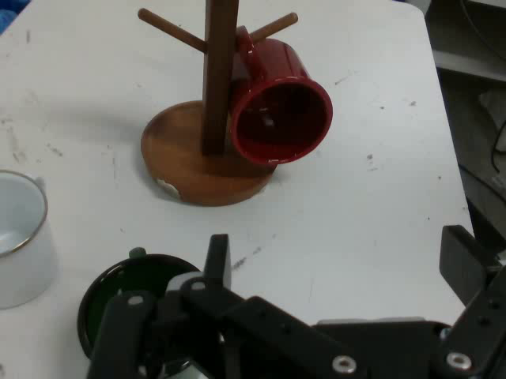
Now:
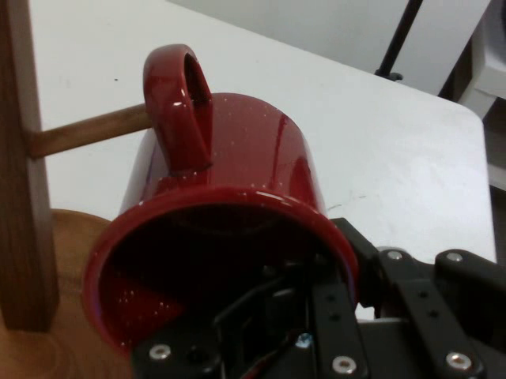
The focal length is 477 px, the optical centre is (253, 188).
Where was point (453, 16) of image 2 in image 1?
out of view
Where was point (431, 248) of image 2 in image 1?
[402, 93]
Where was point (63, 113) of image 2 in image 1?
[161, 51]
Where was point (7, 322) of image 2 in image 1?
[204, 150]
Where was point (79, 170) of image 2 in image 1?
[189, 83]
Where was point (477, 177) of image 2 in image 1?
[424, 50]
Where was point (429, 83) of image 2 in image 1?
out of view
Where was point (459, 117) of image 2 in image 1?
[407, 13]
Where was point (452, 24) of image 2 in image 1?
out of view
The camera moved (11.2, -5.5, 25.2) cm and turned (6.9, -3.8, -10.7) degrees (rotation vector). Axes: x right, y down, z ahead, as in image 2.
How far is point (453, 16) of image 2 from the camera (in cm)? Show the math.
Match in image 1: out of view, so can't triangulate
Estimated depth ≈ 87.3 cm
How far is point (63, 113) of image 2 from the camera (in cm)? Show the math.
Match in image 1: (161, 51)
Lens distortion: small
Corrected for the turn = (161, 51) rotated by (-6.9, 3.8, 10.7) degrees = (216, 101)
Parallax in x = 216 − 63 = 153 px
Pixels from centre = 216 − 253 = -37 px
Depth = (focal length × move right − pixels from centre × move ahead) / parallax = (477 × 11.2 − (-37) × 25.2) / 153 = (5342.4 − (-932.4)) / 153 = 6274.8 / 153 = 41.0 cm
